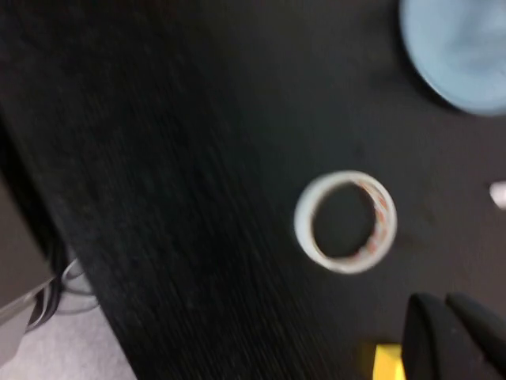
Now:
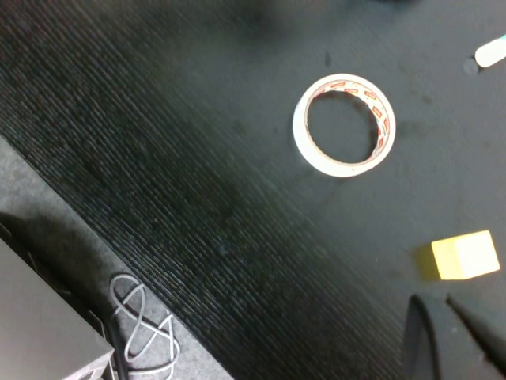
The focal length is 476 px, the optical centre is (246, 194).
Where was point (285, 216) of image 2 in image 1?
[259, 288]
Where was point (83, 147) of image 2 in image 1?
[89, 166]
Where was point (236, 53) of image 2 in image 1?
[273, 115]
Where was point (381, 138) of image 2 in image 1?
[374, 243]
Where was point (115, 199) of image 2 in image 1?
[105, 227]
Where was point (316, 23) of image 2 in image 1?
[362, 108]
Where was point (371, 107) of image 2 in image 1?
[378, 210]
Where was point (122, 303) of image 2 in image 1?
hidden
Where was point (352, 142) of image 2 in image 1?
[346, 237]
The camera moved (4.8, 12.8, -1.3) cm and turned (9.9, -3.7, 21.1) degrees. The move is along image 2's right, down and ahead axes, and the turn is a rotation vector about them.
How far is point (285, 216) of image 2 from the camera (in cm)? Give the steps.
Match in image 1: (259, 288)
Lens distortion: small
With the camera's turn undone = (259, 288) rotated by (-9.9, 3.7, -21.1) degrees = (341, 359)
Disparity in y = 359 − 216 = 143 px
Pixels from centre = 359 − 194 = 165 px
Depth = (focal length × move down − pixels from centre × move ahead) ÷ disparity = (476 × 12.8 − 165 × (-1.3)) ÷ 143 = (6092.8 − (-214.5)) ÷ 143 = 6307.3 ÷ 143 = 44.1 cm
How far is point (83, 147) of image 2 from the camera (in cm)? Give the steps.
Match in image 1: (89, 166)
Lens distortion: small
With the camera's turn undone = (89, 166) rotated by (-9.9, 3.7, -21.1) degrees = (135, 299)
Disparity in y = 299 − 147 = 152 px
Pixels from centre = 299 − 194 = 105 px
Depth = (focal length × move down − pixels from centre × move ahead) ÷ disparity = (476 × 12.8 − 105 × (-1.3)) ÷ 152 = (6092.8 − (-136.5)) ÷ 152 = 6229.3 ÷ 152 = 41.0 cm
